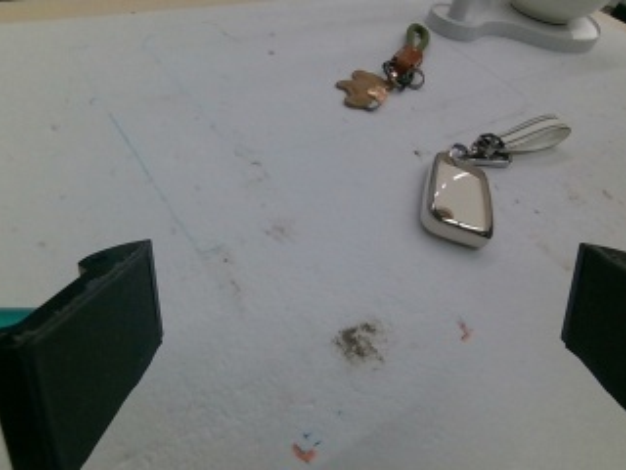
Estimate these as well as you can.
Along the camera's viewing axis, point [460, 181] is 26 centimetres out.
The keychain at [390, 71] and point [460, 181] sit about 14 centimetres from each other.
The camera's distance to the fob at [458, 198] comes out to 25 centimetres.
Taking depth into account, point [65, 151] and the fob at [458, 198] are 23 centimetres apart.
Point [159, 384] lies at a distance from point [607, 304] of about 15 centimetres.
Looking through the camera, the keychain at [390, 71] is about 35 centimetres away.
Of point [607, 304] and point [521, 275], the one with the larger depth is point [521, 275].
